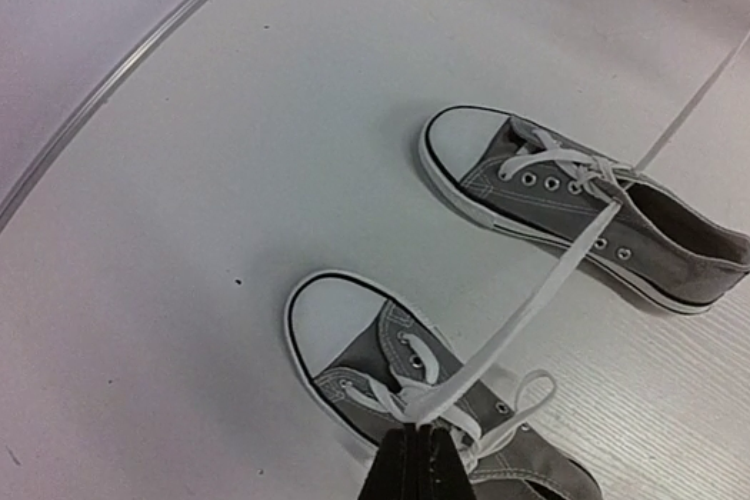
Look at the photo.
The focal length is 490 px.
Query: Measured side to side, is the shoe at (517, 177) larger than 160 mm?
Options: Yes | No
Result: No
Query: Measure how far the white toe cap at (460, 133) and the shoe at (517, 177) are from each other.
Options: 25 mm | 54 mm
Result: 54 mm
